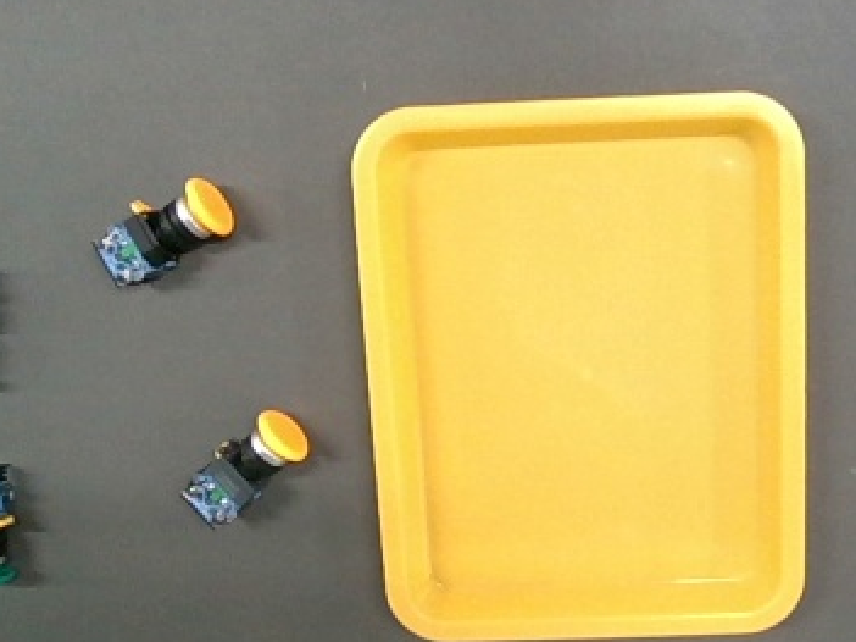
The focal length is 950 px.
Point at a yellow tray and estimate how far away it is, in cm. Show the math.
Position in the image: (586, 262)
Endpoints: (576, 100), (593, 634)
Size in pixels = √((593 - 576)² + (634 - 100)²) = 534 px
Physical size ≈ 33.1 cm
Distance = focal length × physical size / size in pixels = 950 × 33.1 / 534 = 58.9 cm
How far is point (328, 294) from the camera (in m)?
0.603
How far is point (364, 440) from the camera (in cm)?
61.9
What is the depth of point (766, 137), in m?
0.555
